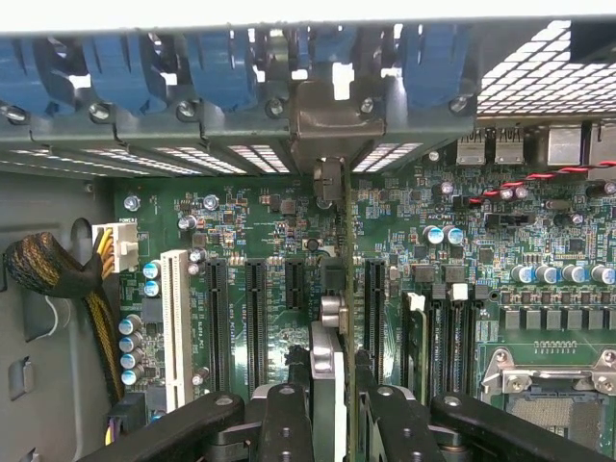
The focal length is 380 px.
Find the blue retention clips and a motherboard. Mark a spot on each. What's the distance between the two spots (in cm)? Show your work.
Blue retention clips: pixel (220, 63), depth ≈ 7.2 cm
Motherboard: pixel (481, 250), depth ≈ 19.6 cm
Gap across the image ≈ 11.5 cm
Depth gap = 19.6 - 7.2 = 12.4 cm
Straight-line distance = sqrt(gap across the image^2 + depth gap^2) = sqrt(11.5^2 + 12.4^2) = 16.9 cm
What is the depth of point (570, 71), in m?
0.107
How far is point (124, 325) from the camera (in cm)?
19.7
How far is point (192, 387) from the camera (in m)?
0.201
